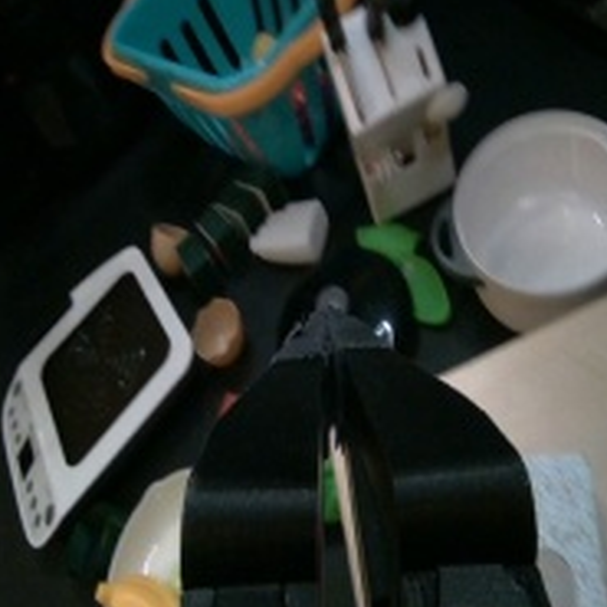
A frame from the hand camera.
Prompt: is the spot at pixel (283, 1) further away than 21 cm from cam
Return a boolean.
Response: true

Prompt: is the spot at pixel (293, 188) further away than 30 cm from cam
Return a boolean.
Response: true

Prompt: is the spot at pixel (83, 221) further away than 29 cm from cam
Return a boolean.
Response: true

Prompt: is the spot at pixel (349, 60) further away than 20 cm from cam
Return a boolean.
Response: true

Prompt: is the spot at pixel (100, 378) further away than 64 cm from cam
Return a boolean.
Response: false

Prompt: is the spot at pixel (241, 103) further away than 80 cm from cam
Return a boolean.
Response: false

